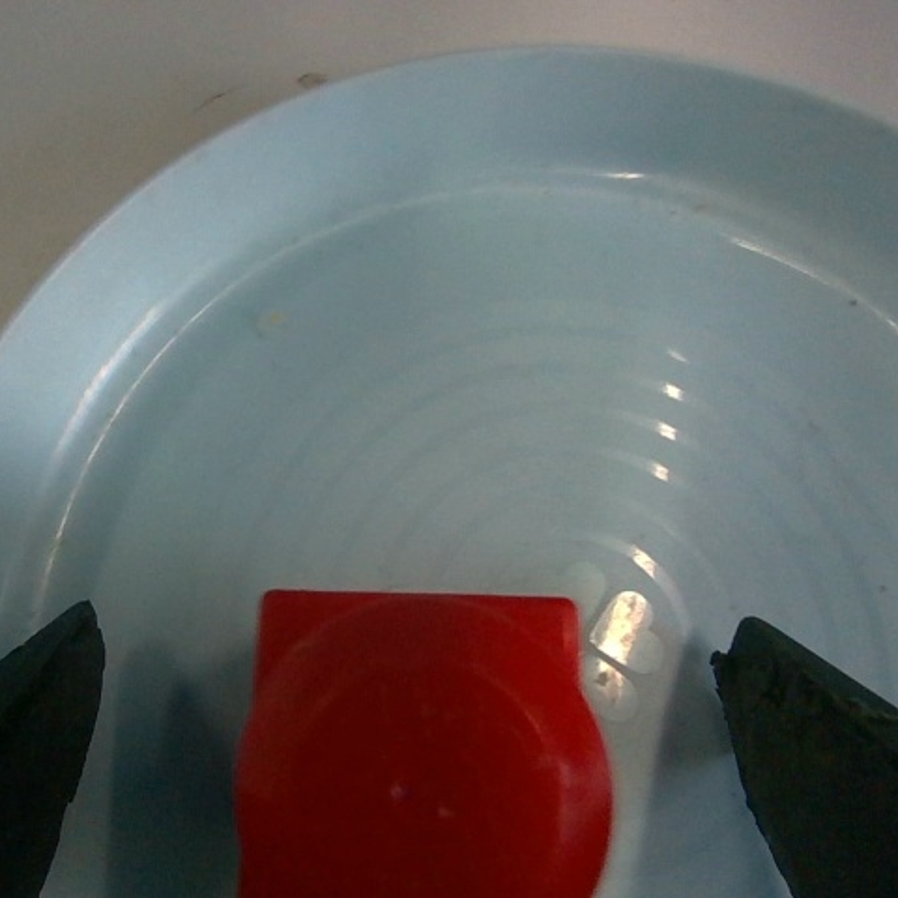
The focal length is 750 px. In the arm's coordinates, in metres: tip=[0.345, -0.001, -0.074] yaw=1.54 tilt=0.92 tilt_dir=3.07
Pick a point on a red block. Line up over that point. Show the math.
Red block: pixel (423, 743)
Spot straight below the gripper: (412, 632)
Error right in the picture ≈ -0.004 m
Error up in the picture ≈ -0.016 m
Picture right, in the arm's axes = (cos(yaw), sin(yaw)) = (cos(1.54), sin(1.54)) = (0.031, 1.000)
Picture up, in the arm's axes = (-sin(yaw), cos(yaw)) = (-1.000, 0.031)
Move = error right × picture right + error up × picture up = -0.004 × (0.031, 1.000) + (-0.016) × (-1.000, 0.031) = (0.016, -0.004) m
Goal = tip + move = (0.345, -0.001) + (0.016, -0.004) = (0.361, -0.005) m
Distance to move = √(0.016² + (-0.004)²) = 0.016 m
Lined up before moving (within 0.02 m)? 0.016 < 0.02, so yes
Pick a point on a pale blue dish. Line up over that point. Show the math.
Pale blue dish: pixel (72, 431)
Spot straight below the gripper: (412, 632)
Error right in the picture ≈ -0.052 m
Error up in the picture ≈ 0.029 m
Picture right, in the arm's axes = (cos(yaw), sin(yaw)) = (cos(1.54), sin(1.54)) = (0.031, 1.000)
Picture up, in the arm's axes = (-sin(yaw), cos(yaw)) = (-1.000, 0.031)
Move = error right × picture right + error up × picture up = -0.052 × (0.031, 1.000) + 0.029 × (-1.000, 0.031) = (-0.031, -0.051) m
Goal = tip + move = (0.345, -0.001) + (-0.031, -0.051) = (0.314, -0.052) m
Distance to move = √((-0.031)² + (-0.051)²) = 0.060 m
Lined up before moving (within 0.02 m)? 0.060 ≥ 0.02, so no
